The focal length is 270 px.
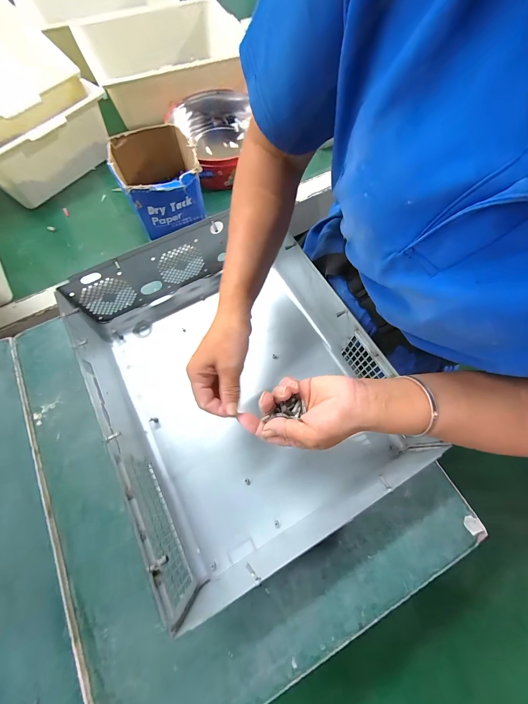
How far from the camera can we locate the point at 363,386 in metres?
0.262

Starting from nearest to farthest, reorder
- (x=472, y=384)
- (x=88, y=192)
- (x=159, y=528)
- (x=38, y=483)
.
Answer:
(x=472, y=384), (x=159, y=528), (x=38, y=483), (x=88, y=192)

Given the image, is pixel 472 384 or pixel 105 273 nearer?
pixel 472 384

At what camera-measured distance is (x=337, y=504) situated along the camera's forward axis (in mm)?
321

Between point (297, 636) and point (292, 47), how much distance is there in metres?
0.574

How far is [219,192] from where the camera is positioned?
59.3cm

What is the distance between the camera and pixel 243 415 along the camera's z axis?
0.286 metres

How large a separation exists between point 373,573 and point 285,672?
0.146 m

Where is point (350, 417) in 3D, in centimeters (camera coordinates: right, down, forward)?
(8.0, 6.0, 24.6)

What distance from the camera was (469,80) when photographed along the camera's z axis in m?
0.129

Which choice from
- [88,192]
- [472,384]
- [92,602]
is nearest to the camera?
[472,384]

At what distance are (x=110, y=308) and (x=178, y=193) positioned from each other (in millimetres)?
230

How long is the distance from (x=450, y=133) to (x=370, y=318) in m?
0.211

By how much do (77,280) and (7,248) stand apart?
0.302 m

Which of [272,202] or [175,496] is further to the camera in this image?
[175,496]

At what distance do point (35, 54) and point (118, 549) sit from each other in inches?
40.45

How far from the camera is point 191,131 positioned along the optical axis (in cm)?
64.3

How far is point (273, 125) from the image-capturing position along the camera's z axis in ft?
0.813

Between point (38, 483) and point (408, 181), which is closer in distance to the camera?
point (408, 181)

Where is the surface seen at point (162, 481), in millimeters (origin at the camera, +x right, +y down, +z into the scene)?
(-140, 177, 367)

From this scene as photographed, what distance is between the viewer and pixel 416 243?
183mm

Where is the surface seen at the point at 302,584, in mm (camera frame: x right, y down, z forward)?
(48, 290, 335)

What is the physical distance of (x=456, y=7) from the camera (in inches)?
4.88
